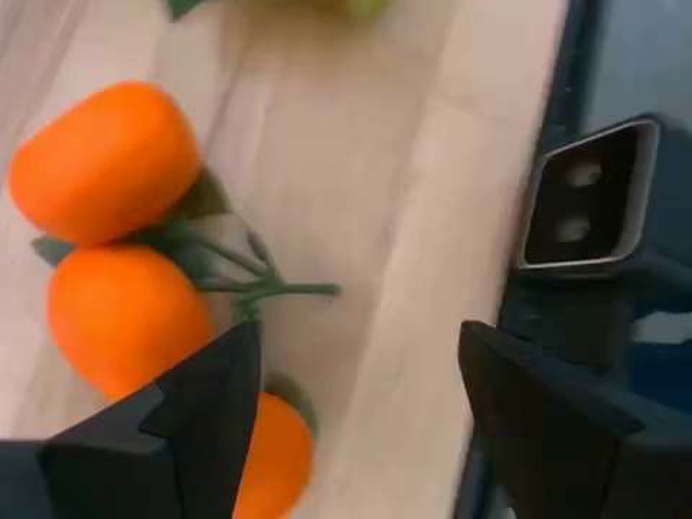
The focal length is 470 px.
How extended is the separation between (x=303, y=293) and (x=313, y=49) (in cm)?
8.4

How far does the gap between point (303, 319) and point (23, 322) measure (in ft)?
0.266

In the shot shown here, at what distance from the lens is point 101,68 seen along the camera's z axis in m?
0.140

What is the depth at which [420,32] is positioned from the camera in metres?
0.174

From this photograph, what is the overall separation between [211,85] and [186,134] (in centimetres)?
5.2

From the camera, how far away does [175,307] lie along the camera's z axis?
4.11 inches

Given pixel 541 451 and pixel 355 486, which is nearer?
pixel 541 451

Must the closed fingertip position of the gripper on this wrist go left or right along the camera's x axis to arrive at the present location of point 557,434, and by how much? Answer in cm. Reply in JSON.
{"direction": "right", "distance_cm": 2.9}

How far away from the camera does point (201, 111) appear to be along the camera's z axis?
0.147 meters

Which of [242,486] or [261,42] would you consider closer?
[242,486]

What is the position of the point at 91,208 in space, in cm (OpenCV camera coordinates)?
(-5.4, -1.1, 9.6)

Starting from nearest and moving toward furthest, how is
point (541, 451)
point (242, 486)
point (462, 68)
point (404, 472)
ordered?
1. point (541, 451)
2. point (242, 486)
3. point (404, 472)
4. point (462, 68)

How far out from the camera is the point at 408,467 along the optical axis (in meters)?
0.152

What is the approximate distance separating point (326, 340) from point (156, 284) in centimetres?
6.2

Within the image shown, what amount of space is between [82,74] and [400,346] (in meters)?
0.133

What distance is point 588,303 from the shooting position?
0.142 meters

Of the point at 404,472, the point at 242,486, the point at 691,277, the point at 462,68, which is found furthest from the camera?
the point at 462,68

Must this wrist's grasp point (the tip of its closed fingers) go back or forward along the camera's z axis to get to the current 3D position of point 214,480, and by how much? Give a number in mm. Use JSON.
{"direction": "back", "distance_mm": 36}

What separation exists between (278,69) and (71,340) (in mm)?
107

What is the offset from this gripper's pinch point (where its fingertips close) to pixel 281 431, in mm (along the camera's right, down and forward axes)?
(-19, 23, 6)

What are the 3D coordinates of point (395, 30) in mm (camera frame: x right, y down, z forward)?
(18, -83, 171)

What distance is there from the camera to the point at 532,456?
78 mm

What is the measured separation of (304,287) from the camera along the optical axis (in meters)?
0.150

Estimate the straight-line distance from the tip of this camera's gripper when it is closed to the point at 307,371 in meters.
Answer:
0.043

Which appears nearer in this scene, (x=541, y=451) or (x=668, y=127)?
(x=541, y=451)

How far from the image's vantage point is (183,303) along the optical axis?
0.107 m

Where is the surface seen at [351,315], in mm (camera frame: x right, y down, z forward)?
(1, 18, 153)
